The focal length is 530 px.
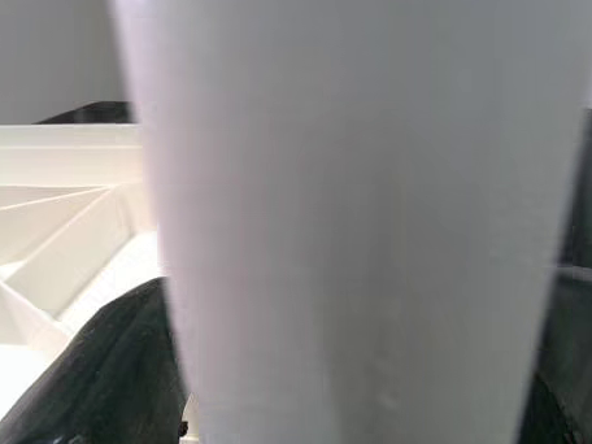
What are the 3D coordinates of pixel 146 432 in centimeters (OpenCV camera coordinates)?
(-1.8, 2.6, 6.4)

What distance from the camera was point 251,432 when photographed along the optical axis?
65 millimetres

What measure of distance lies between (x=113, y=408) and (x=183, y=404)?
12mm

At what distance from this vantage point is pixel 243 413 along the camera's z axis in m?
0.07

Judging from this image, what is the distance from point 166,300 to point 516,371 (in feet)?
0.16

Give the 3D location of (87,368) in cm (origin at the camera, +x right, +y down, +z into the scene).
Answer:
(-2.6, 1.8, 6.5)

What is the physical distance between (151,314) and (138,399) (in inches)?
0.42

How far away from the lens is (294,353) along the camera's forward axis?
0.196ft

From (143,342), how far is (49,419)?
0.046 ft

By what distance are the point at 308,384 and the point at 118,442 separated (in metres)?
0.02

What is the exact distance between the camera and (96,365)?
2.59 inches

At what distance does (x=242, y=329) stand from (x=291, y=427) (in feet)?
0.04

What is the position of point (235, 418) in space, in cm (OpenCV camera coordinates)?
(-0.8, 2.6, 6.8)

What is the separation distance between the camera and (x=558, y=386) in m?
0.07

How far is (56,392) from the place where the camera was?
0.200 ft

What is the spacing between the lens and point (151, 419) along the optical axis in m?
0.07

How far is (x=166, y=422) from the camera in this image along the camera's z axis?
68 mm

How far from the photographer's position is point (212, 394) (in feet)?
0.23
